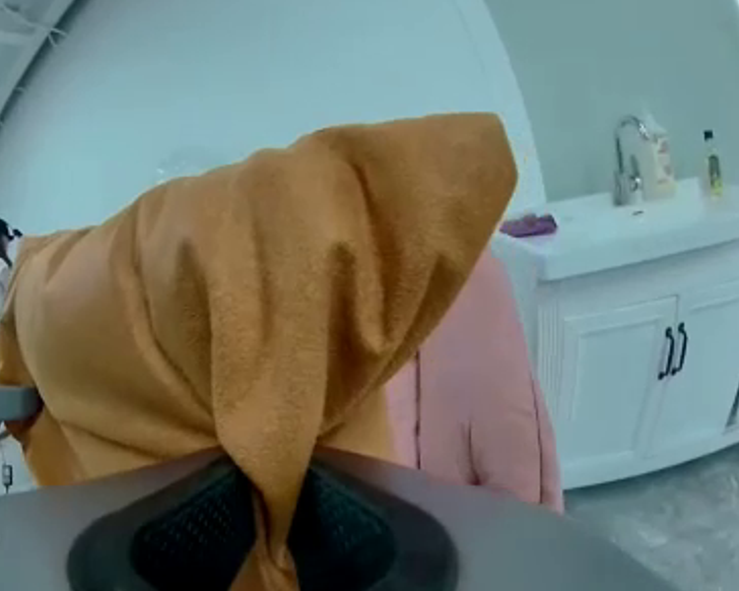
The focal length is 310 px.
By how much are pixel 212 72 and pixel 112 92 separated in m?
0.697

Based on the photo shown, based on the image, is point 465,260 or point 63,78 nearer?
point 465,260

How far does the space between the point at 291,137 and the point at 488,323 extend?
0.992 m

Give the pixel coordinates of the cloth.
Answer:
[264, 299]

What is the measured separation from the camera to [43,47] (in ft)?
3.094

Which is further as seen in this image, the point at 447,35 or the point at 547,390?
the point at 447,35

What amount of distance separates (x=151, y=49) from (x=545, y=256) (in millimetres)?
1746

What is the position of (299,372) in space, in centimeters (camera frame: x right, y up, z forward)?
(-2.1, -2.4, 9.2)

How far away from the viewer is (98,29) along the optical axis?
36.15 inches

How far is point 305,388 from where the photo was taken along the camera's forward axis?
9.2 cm

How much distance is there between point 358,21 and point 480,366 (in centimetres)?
115.8

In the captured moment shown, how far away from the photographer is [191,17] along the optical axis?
0.903 m

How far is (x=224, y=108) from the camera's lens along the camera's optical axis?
1.034 m

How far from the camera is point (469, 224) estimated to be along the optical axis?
4.16 inches

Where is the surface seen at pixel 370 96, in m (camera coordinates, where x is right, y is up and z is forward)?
(0.038, 0.677, 0.967)

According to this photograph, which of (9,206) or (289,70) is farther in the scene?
(9,206)

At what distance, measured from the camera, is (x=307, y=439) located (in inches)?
3.52

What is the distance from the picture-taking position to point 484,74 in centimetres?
89.9
